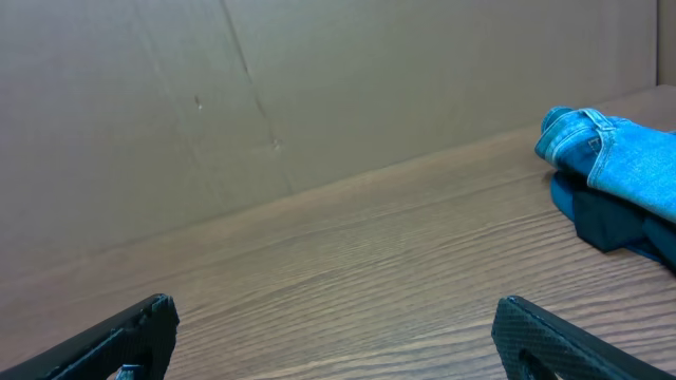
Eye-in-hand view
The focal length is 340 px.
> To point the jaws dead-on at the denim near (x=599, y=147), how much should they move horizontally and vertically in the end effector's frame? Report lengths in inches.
10.0 to the right and 1.1 down
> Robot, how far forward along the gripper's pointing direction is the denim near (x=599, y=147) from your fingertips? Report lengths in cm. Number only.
24.5
